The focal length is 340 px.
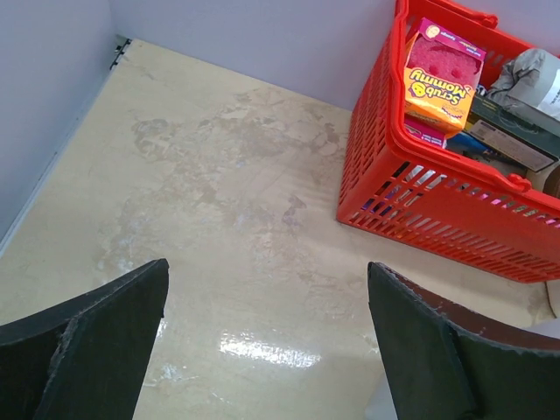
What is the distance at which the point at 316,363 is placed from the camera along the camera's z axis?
17.89 inches

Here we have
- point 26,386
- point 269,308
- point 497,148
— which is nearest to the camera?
point 26,386

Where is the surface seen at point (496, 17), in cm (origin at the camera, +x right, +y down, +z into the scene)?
(31.7, -29.3, 50.6)

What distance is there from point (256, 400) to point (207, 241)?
0.21 meters

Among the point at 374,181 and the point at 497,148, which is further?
the point at 497,148

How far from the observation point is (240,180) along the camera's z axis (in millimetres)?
548

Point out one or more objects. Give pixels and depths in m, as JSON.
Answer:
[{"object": "red basket", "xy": [437, 201], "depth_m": 0.434}, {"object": "Scrub Mommy box", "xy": [442, 74], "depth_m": 0.456}]

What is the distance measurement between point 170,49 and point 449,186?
544 millimetres

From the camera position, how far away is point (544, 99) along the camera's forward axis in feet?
1.56

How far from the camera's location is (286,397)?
42.6 centimetres

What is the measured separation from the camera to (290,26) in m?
0.57

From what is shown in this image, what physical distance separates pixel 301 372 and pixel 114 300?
0.40m

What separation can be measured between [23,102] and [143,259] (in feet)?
0.80

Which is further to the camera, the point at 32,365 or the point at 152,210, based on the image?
the point at 152,210

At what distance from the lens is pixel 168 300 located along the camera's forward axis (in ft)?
1.44

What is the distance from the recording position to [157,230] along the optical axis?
1.555 ft

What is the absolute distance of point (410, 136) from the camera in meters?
0.34

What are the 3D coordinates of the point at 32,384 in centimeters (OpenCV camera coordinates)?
(-5.1, 3.4, 6.8)
